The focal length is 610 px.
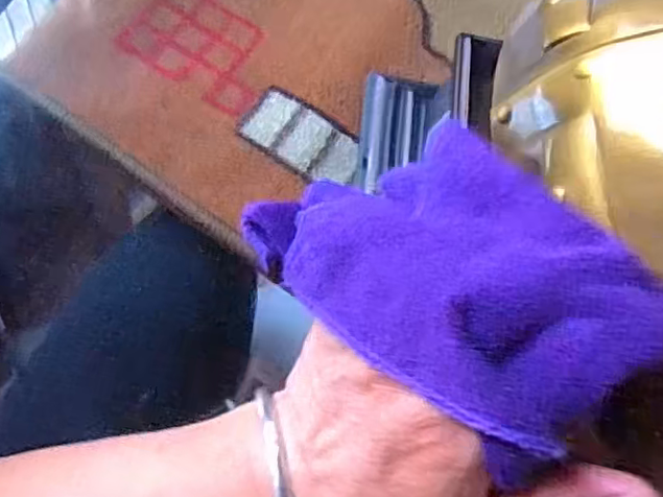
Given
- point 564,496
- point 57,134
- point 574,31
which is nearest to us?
point 564,496

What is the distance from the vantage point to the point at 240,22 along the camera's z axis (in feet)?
1.316

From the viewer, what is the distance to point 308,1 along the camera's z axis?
41.7 centimetres

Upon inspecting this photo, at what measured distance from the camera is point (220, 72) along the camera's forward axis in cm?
38.4

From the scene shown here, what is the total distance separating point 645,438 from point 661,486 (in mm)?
21

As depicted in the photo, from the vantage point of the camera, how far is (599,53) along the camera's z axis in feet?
0.726

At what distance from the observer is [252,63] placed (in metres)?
0.392

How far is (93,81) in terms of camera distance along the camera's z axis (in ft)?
1.170

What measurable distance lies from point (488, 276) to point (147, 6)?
296 mm

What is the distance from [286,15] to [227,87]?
0.241 ft

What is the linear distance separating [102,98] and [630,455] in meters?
0.339

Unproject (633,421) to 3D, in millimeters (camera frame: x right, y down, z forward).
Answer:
(141, 80, 349)

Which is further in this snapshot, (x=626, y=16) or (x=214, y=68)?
(x=214, y=68)

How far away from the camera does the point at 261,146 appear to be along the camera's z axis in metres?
0.377

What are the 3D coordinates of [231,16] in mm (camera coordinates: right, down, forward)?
(-69, -160, 400)

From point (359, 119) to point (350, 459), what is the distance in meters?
0.235

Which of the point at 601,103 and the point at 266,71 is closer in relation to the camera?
the point at 601,103

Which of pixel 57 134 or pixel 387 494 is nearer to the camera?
pixel 387 494

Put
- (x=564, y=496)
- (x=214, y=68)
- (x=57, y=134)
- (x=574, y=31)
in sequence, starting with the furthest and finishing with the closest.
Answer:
(x=214, y=68) > (x=57, y=134) > (x=574, y=31) > (x=564, y=496)

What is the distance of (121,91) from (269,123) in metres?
0.096

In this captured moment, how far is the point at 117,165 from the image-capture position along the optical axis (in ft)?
1.129

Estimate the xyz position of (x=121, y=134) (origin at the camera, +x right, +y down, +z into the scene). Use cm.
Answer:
(-12.8, -6.9, 35.1)

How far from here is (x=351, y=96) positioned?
400 millimetres
